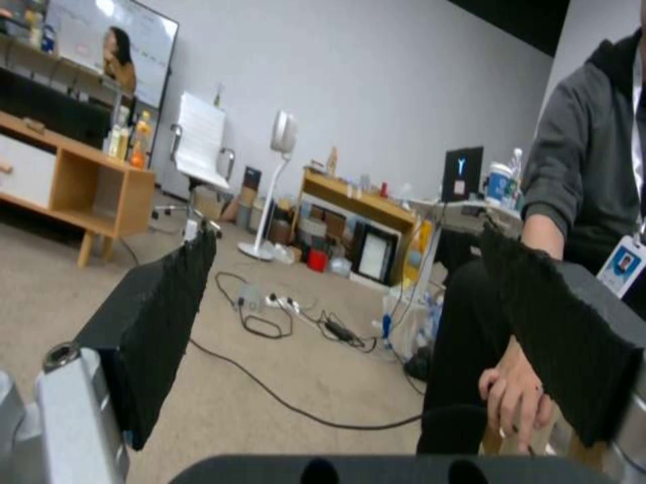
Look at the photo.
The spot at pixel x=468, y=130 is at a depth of 15.8 feet.
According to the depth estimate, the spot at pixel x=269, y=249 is 10.2 feet from the camera.
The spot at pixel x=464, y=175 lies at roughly 6.1 feet from the camera.
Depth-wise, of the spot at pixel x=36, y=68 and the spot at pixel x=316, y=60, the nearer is the spot at pixel x=36, y=68.
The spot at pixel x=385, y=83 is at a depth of 15.1 feet.
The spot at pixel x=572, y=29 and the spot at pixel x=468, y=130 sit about 4.7 feet from each other.
